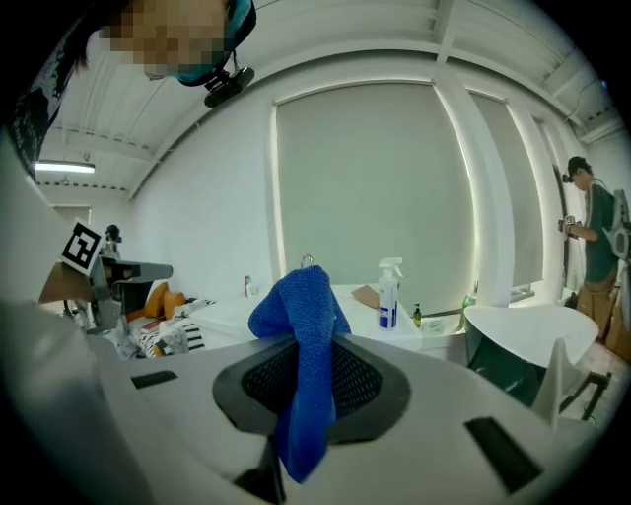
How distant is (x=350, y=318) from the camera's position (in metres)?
0.573

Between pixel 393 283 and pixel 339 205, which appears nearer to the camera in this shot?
pixel 393 283

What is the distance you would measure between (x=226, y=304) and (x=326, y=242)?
0.789m

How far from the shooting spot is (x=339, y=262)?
1.077m

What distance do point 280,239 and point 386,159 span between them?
100.8cm

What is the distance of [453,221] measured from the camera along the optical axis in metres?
0.858

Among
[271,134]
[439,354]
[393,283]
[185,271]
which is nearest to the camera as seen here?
[393,283]

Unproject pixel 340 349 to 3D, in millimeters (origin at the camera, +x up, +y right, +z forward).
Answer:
(-54, 15, 80)

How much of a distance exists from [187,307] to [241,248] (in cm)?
75.0

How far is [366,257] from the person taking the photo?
1.027 m

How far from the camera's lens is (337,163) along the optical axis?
38.96 inches

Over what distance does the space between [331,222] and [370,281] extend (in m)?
0.511

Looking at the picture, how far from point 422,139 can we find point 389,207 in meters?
0.657

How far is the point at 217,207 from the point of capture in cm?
113.6

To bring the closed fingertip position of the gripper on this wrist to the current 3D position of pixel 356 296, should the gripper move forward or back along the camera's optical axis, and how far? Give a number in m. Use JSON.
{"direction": "forward", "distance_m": 0.681}

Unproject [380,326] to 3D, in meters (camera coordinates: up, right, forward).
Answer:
(-0.238, 0.223, 0.465)

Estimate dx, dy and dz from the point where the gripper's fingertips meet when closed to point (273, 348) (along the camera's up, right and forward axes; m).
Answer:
(0.002, -0.016, -0.032)

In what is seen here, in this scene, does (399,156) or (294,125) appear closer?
(399,156)

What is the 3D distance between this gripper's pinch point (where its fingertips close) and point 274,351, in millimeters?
38

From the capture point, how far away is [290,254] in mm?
1168

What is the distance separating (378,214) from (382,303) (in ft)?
2.361

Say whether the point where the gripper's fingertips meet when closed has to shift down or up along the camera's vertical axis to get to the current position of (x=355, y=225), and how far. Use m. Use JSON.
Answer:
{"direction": "up", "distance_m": 0.282}

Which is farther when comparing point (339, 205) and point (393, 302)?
point (339, 205)

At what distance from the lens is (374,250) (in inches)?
39.70

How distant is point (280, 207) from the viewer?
113.8 cm

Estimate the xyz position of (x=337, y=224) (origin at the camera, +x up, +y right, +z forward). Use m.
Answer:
(0.240, 0.159, 1.048)

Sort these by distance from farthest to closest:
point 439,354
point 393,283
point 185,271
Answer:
point 185,271 > point 439,354 > point 393,283
